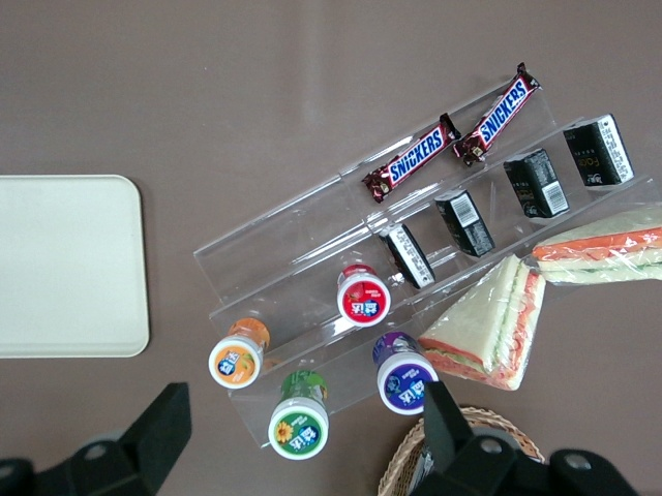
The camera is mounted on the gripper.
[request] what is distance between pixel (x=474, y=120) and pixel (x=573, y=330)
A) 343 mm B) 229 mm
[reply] A) 343 mm
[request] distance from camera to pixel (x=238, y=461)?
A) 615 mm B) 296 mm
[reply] A) 615 mm
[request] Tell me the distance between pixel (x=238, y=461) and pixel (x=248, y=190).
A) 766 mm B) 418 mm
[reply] B) 418 mm
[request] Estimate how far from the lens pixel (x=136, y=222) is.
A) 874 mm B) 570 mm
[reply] B) 570 mm
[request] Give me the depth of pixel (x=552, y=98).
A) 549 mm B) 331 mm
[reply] A) 549 mm
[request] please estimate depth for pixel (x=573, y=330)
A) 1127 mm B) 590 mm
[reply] B) 590 mm
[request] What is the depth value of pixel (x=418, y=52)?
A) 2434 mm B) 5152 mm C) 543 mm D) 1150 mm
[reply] C) 543 mm
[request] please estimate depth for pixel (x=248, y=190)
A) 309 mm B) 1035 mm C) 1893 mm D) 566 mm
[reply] D) 566 mm
